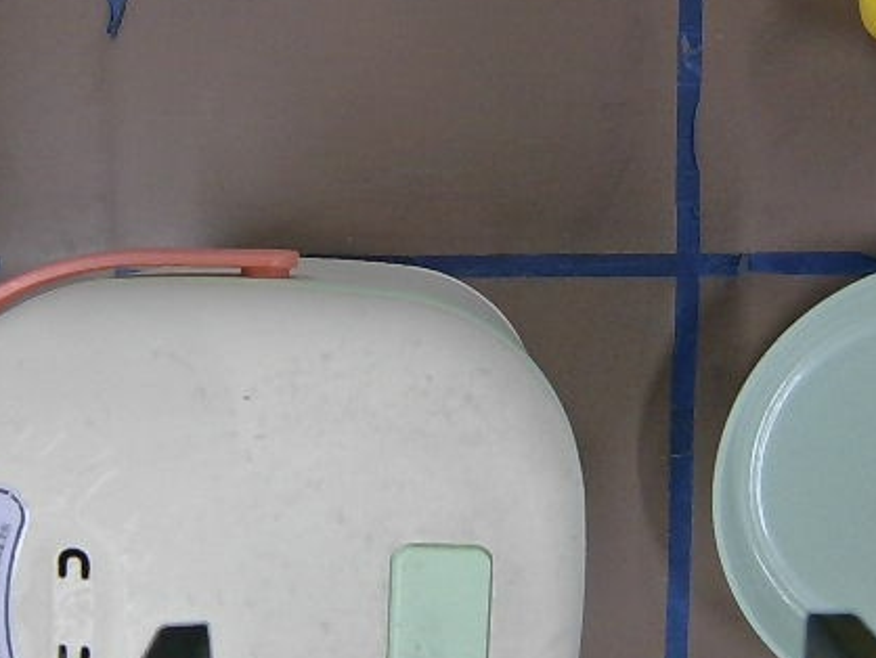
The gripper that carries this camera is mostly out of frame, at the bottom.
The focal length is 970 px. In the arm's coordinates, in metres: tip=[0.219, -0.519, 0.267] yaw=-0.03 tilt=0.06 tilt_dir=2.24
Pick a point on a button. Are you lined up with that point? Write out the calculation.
Button: pixel (441, 581)
Where the gripper would land: (491, 500)
Gap right in the picture: about -0.013 m
Gap up in the picture: about -0.020 m
Picture right, in the arm's axes = (cos(yaw), sin(yaw)) = (cos(-0.03), sin(-0.03)) = (1.000, -0.030)
Picture up, in the arm's axes = (-sin(yaw), cos(yaw)) = (0.030, 1.000)
Move = gap right * picture right + gap up * picture up = -0.013 * (1.000, -0.030) + (-0.020) * (0.030, 1.000) = (-0.014, -0.020) m
Goal = tip + move = (0.219, -0.519) + (-0.014, -0.020) = (0.205, -0.539) m
Length of the move = sqrt((-0.014)^2 + (-0.020)^2) = 0.024 m
Lined up (within 0.02 m)? 0.024 >= 0.02, so no
